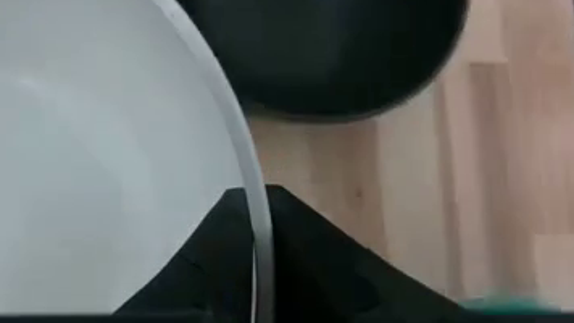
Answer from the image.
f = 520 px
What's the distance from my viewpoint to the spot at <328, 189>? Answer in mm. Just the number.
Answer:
286
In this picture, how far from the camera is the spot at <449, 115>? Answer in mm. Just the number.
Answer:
314
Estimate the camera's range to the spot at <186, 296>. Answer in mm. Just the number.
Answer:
63
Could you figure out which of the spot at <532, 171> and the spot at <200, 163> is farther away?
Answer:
spot at <532, 171>
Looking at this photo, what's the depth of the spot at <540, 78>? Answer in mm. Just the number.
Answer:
337
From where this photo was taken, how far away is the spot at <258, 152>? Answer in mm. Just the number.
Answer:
278
